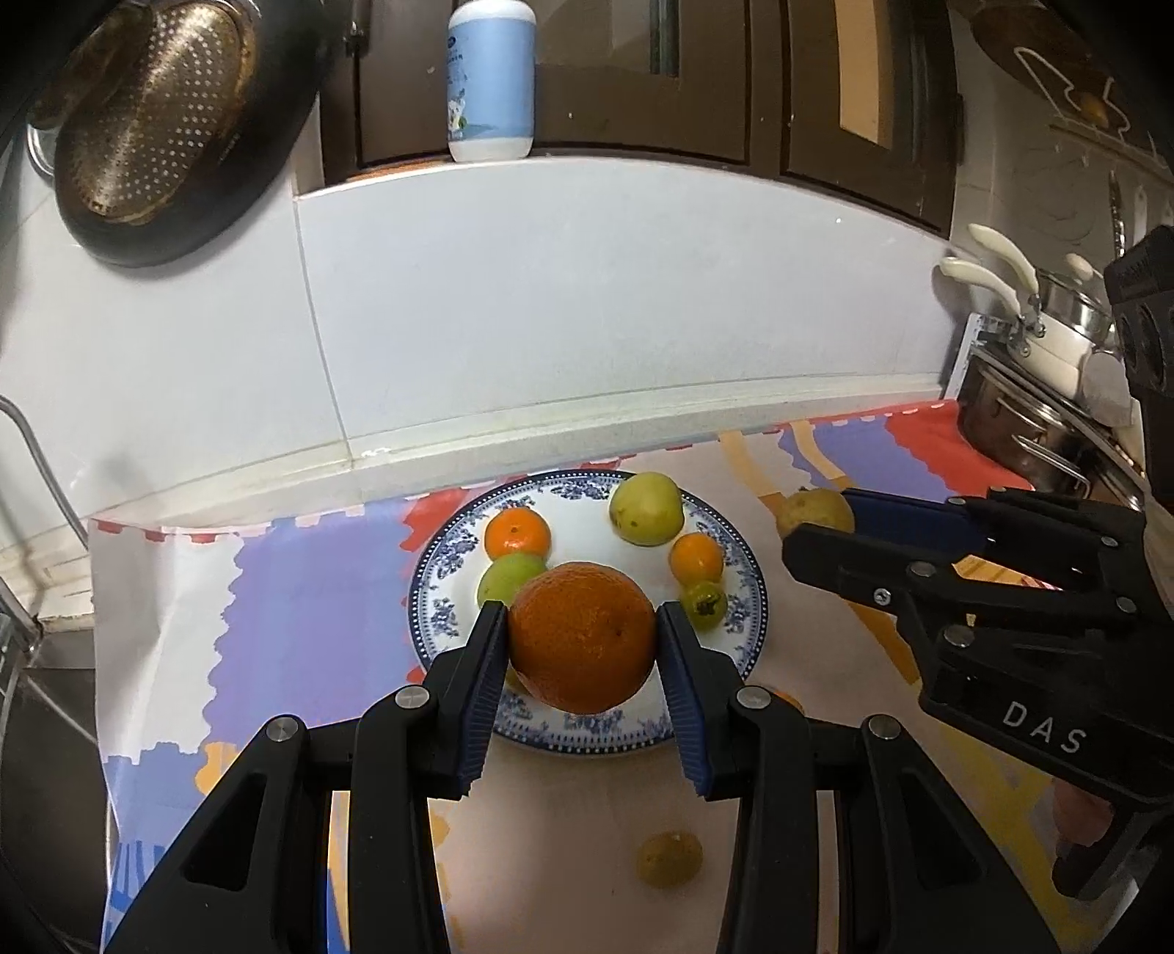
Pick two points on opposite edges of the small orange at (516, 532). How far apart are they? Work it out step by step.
Physical size ~ 4.0 cm
Edge pixels: (484, 534), (549, 532)
Size in the image = sqrt((549 - 484)**2 + (534 - 532)**2) = 65 px
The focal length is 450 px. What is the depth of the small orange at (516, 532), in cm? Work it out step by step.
Depth = focal length * physical size / size in the image = 450 * 4.0 / 65 = 27.7 cm
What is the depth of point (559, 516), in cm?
31.9
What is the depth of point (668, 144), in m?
0.287
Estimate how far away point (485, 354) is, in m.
0.301
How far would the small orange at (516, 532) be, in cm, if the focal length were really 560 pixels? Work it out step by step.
Depth = focal length * physical size / size in the image = 560 * 4.0 / 65 = 34.5 cm
